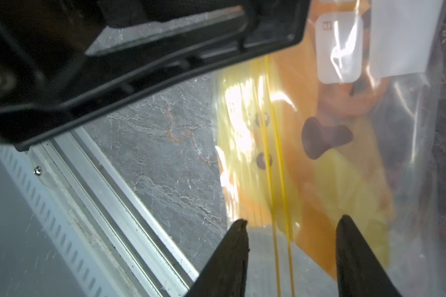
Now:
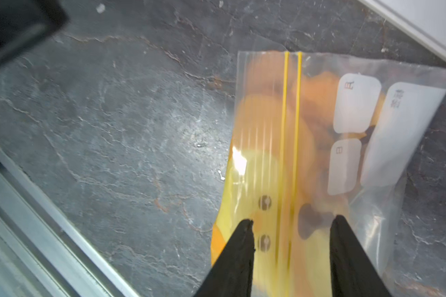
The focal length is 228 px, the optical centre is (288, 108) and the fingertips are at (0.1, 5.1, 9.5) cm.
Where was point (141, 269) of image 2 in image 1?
[159, 199]
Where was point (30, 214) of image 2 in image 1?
[76, 149]
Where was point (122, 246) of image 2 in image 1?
[143, 177]
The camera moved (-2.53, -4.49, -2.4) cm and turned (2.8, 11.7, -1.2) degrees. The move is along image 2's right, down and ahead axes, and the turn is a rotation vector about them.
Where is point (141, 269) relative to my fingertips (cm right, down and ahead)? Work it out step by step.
Match in image 1: (159, 199)
Lens distortion: small
Corrected for the turn = (159, 199) rotated by (-2.8, -11.7, 1.2) degrees = (82, 224)
Disparity in x = 82 − 141 = -59 px
Pixels from centre = 82 − 288 = -206 px
Depth = (focal length × move right − pixels from centre × move ahead) ÷ disparity = (228 × (-2.53) − (-206) × (-2.4)) ÷ (-59) = (-576.84 − 494.4) ÷ (-59) = -1071.24 ÷ (-59) = 18.2 cm
Right of the camera ≈ -11.7 cm
Down from the camera ≈ 12.1 cm
From the fingertips = (right, down, depth) − fingertips = (-11.7, 12.1, 18.2) − (0.1, 5.1, 9.5) = (-11.8, 7.0, 8.7) cm
If I closed now, would that point be between the fingertips? no
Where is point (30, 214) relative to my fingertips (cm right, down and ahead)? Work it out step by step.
Match in image 1: (76, 149)
Lens distortion: small
Corrected for the turn = (76, 149) rotated by (-2.8, -11.7, 1.2) degrees = (-38, 167)
Disparity in x = -38 − 30 = -68 px
Pixels from centre = -38 − 288 = -326 px
Depth = (focal length × move right − pixels from centre × move ahead) ÷ disparity = (228 × (-2.53) − (-326) × (-2.4)) ÷ (-68) = (-576.84 − 782.4) ÷ (-68) = -1359.24 ÷ (-68) = 20.0 cm
Right of the camera ≈ -22.7 cm
Down from the camera ≈ 8.8 cm
From the fingertips = (right, down, depth) − fingertips = (-22.7, 8.8, 20.0) − (0.1, 5.1, 9.5) = (-22.8, 3.7, 10.5) cm
If I closed now, would that point be between the fingertips? no
